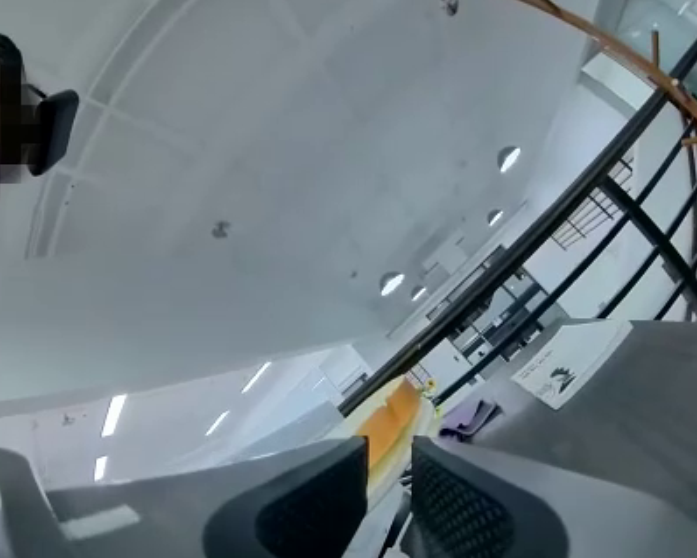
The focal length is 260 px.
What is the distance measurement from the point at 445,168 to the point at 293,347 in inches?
174.77

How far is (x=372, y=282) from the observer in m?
6.488

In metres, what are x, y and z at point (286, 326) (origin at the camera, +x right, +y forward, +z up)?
(-0.954, 3.987, -0.706)

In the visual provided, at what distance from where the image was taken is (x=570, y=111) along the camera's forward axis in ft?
10.105

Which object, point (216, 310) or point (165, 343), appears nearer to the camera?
point (165, 343)

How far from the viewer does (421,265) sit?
23.100ft

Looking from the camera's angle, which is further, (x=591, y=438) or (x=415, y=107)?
(x=415, y=107)

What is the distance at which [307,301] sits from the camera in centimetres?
494.7

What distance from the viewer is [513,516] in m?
0.041

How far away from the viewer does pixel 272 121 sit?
8.659ft

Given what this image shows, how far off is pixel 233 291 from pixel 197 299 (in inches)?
25.30

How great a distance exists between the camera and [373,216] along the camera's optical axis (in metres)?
5.006

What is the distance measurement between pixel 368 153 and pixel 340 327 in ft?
10.718

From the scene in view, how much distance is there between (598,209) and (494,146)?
245.7cm

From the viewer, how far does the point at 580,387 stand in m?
0.283

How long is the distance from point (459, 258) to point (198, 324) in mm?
6268

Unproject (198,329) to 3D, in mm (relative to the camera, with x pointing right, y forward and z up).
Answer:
(-1638, 2713, -516)

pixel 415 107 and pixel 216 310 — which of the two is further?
pixel 415 107

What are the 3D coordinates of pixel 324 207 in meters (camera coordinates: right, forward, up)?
(-0.374, 4.108, 1.110)

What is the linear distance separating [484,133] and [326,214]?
10.825ft

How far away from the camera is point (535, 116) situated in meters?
3.619

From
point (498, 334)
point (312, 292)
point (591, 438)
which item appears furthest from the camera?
point (498, 334)

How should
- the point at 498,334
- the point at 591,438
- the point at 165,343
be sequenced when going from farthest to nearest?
the point at 498,334
the point at 165,343
the point at 591,438
